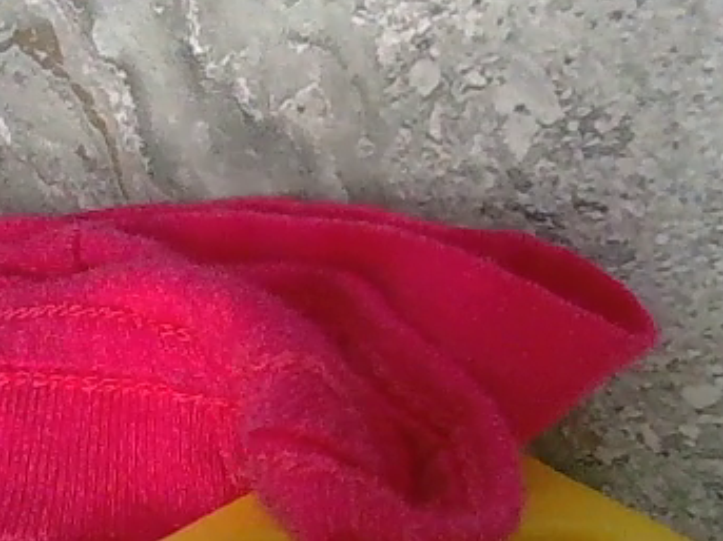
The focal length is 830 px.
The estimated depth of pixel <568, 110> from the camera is 85 mm.
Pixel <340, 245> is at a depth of 99 mm.
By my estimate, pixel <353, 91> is 98 mm from the camera.
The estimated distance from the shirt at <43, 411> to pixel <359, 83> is 59 mm.
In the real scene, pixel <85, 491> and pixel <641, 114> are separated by 82 mm, point to point.
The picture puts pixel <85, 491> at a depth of 110 mm.
